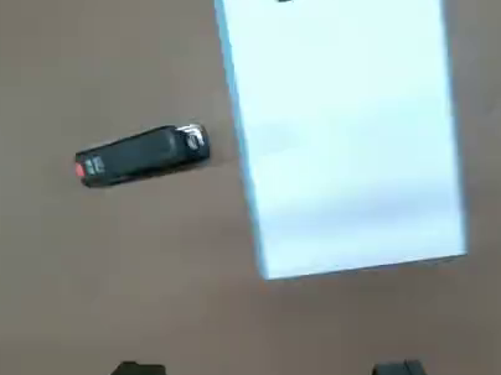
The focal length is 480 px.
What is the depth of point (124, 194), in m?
0.518
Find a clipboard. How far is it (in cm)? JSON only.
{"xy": [336, 45], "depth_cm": 47.5}
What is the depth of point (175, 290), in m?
0.534
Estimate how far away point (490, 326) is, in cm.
52.0
